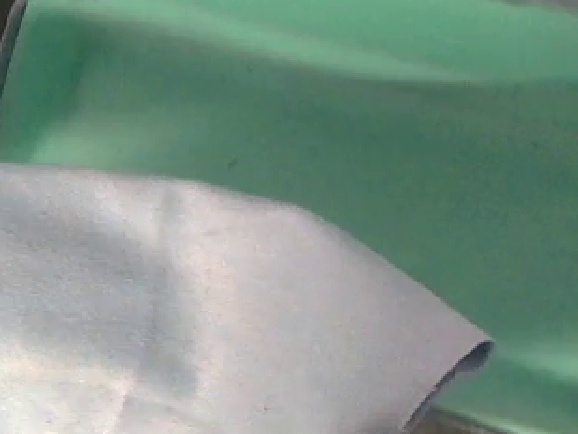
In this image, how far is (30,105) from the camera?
17.5cm

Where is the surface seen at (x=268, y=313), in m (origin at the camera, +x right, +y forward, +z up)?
(-0.003, 0.098, -0.013)

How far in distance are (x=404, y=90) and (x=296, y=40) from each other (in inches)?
1.03

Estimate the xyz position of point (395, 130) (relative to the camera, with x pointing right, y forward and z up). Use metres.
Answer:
(0.024, 0.163, 0.019)

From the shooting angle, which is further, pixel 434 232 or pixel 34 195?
pixel 434 232

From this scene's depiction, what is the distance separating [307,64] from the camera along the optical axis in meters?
0.168

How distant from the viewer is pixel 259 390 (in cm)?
9.8

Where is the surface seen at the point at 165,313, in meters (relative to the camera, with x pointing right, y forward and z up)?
(-0.017, 0.104, -0.014)

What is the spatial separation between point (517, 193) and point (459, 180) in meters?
0.013

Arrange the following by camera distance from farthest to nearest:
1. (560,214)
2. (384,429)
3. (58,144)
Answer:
(58,144) > (560,214) > (384,429)

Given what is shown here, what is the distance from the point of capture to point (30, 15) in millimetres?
170

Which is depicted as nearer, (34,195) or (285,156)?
(34,195)

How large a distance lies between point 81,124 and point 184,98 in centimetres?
2.7

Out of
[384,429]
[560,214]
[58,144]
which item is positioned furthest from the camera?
[58,144]

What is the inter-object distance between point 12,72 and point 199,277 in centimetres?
9.4

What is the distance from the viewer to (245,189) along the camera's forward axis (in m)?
0.171

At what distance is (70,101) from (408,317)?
0.394 ft

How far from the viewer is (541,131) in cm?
15.6

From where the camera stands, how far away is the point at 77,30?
6.93 inches

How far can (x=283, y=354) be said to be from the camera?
0.096 m

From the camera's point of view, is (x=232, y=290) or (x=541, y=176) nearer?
(x=232, y=290)

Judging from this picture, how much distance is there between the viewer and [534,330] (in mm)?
154
